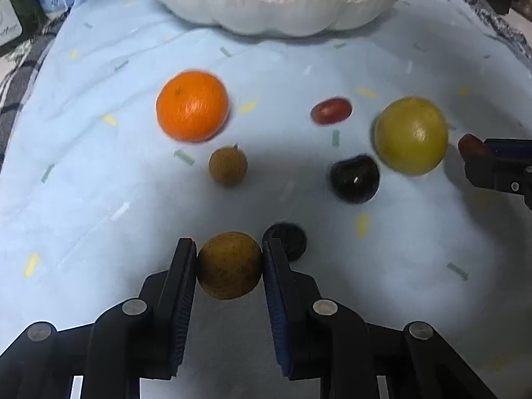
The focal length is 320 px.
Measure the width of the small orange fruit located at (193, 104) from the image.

4.4 centimeters

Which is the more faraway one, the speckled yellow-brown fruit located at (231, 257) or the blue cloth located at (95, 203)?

The blue cloth

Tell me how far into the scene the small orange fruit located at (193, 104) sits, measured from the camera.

18.2 centimeters

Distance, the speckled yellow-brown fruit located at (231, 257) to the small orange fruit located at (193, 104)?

10.0 centimeters

